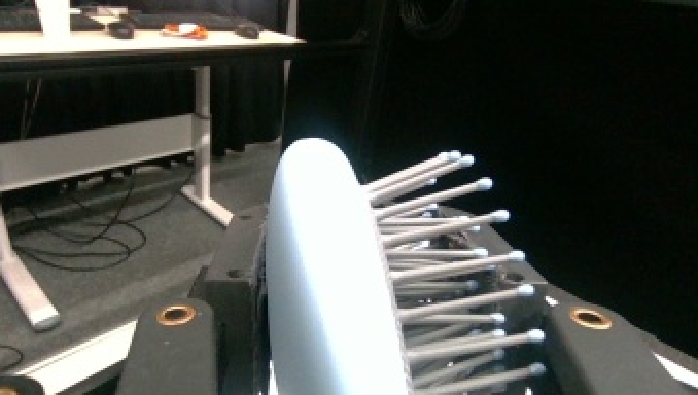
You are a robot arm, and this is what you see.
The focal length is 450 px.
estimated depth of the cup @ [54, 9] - 1.0 meters.
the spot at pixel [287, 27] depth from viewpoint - 1.9 meters.
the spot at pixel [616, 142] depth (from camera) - 1.2 meters.
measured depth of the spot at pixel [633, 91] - 1.1 meters.
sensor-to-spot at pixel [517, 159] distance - 1.3 meters.
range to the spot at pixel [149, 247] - 1.5 meters.
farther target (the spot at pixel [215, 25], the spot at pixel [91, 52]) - The spot at pixel [215, 25].
